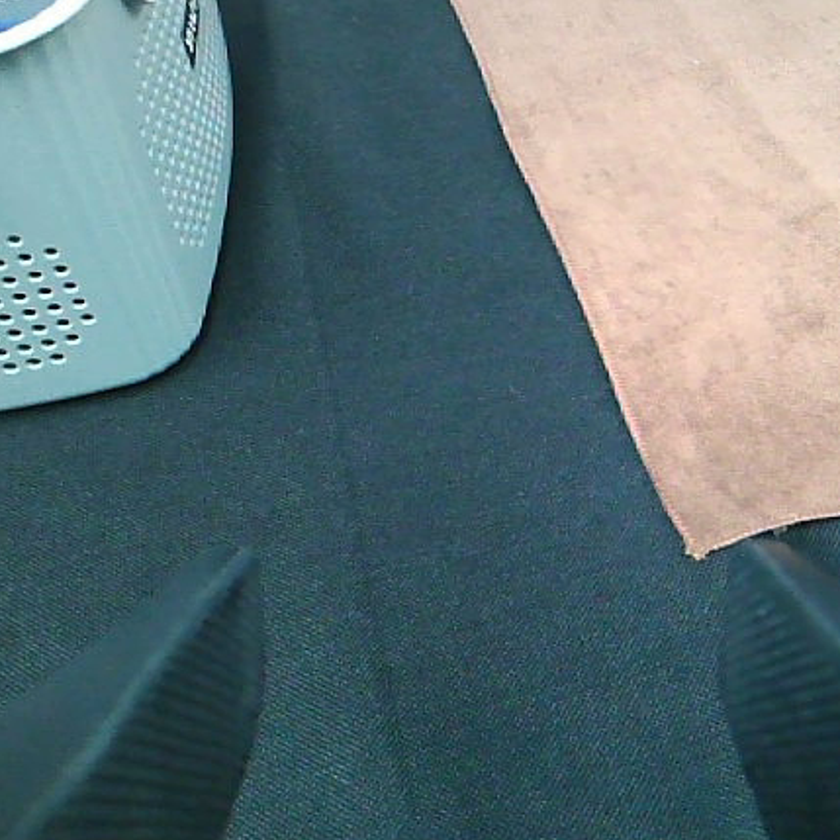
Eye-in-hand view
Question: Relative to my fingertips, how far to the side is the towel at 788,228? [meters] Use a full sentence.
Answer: With respect to the gripper tips, the lateral displacement of the towel at 788,228 is 0.164 m to the right.

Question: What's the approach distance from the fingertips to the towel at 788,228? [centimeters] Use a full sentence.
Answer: The forward distance from the fingertips along the gripper's pointing direction to the towel at 788,228 is 40.3 cm.

